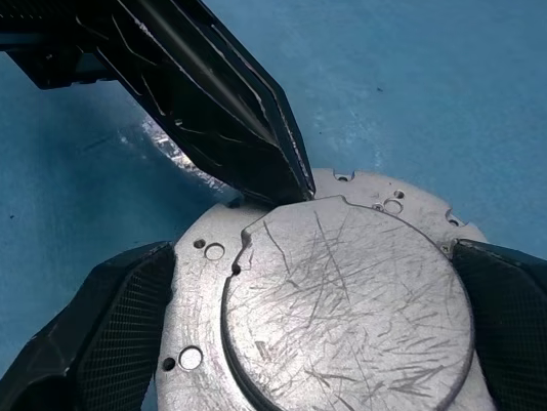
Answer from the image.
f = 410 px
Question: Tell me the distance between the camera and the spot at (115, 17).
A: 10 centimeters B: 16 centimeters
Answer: A

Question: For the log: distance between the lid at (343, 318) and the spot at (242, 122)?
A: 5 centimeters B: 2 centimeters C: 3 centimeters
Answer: A

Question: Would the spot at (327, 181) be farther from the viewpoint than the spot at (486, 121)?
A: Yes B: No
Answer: B

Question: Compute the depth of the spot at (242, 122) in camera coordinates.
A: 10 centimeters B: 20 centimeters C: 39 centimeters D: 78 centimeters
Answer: A

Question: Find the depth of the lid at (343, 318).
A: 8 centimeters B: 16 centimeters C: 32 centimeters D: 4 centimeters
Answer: A

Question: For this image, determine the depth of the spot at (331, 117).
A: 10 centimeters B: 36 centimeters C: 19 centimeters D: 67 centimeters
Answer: C

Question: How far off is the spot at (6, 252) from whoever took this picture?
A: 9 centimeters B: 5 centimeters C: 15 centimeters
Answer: C

